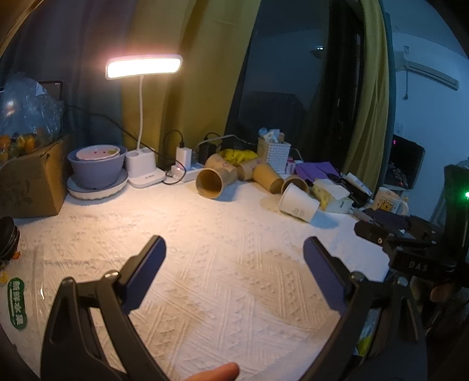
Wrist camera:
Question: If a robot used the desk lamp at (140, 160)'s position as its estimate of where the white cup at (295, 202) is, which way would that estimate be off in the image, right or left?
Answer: Left.

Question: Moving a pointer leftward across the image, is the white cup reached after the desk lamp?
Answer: No.

